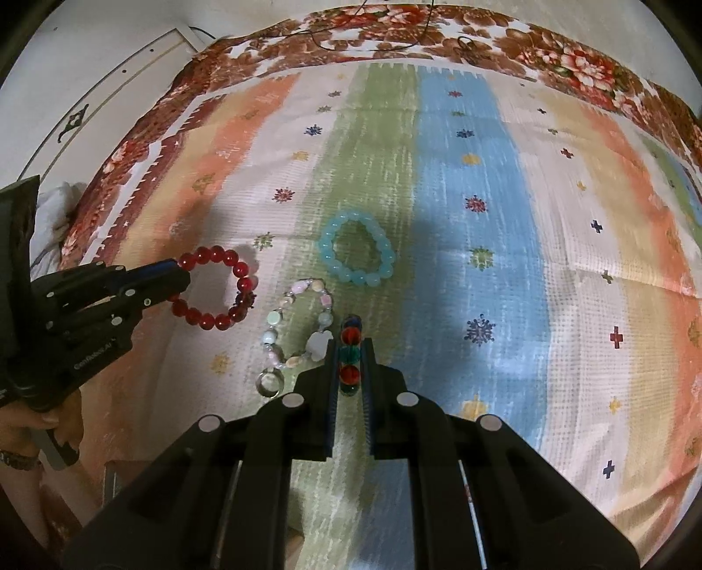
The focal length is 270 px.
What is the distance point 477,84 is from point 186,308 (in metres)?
0.499

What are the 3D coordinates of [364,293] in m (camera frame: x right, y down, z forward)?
(0.010, 0.007, 0.204)

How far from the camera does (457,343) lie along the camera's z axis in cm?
17.6

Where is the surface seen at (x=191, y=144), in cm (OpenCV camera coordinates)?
(-28.1, -24.7, 36.7)

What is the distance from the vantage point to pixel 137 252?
0.275m

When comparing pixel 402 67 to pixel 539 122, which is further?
pixel 402 67

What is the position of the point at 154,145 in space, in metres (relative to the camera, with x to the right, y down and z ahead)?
(-0.426, -0.299, 0.410)

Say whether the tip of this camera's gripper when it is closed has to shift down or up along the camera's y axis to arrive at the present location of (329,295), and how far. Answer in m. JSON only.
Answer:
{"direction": "up", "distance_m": 0.028}

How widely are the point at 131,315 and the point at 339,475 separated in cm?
16.6

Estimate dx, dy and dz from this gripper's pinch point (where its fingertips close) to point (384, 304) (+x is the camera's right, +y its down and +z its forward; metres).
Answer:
(0.023, -0.021, 0.068)

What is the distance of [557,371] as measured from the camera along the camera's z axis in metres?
0.150

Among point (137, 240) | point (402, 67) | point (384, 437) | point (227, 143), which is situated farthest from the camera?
point (402, 67)

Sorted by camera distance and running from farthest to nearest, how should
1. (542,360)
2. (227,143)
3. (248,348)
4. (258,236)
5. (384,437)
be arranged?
1. (227,143)
2. (258,236)
3. (248,348)
4. (542,360)
5. (384,437)

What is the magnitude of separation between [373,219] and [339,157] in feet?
0.328

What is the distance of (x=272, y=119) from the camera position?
0.339m

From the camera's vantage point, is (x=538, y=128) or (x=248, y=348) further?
(x=538, y=128)

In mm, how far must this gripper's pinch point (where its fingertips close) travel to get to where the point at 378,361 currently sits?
57

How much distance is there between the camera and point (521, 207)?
0.211 m

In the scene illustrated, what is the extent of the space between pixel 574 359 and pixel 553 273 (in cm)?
7.5

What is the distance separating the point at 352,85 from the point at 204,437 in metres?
0.470

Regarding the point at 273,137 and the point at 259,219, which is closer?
the point at 259,219

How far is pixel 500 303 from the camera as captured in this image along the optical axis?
181 millimetres

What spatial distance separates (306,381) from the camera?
91 millimetres

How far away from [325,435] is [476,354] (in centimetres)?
13.9

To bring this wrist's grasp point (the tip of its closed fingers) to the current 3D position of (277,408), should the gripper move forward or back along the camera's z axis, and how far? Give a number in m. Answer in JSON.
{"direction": "back", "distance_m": 0.056}

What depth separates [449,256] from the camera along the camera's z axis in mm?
204

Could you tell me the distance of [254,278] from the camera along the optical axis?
22.5 cm
